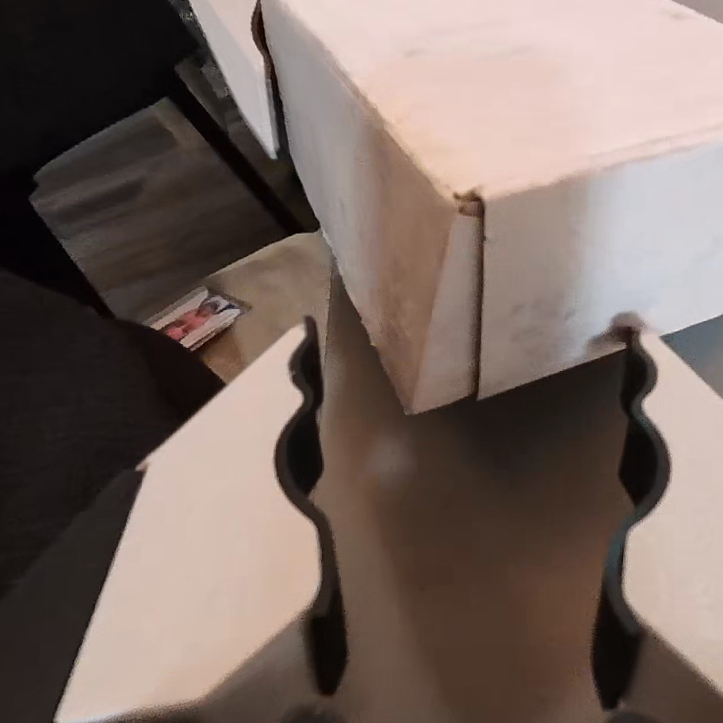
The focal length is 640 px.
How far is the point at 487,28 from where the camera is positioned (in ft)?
0.539

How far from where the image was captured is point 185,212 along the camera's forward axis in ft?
5.999

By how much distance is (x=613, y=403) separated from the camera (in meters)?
0.173

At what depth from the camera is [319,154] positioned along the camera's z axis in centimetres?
19.0
